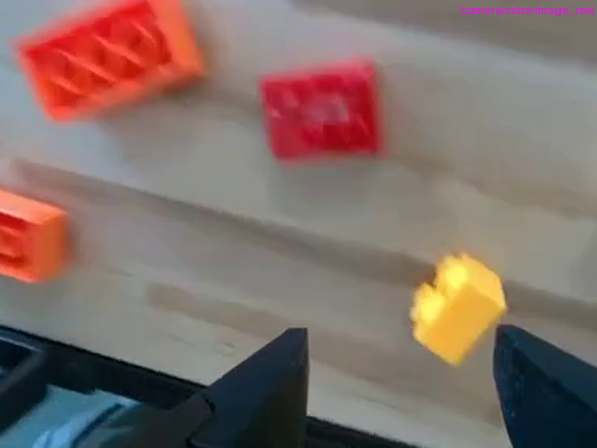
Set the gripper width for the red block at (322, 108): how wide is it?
44 millimeters
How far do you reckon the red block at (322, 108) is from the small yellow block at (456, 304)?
89 millimeters
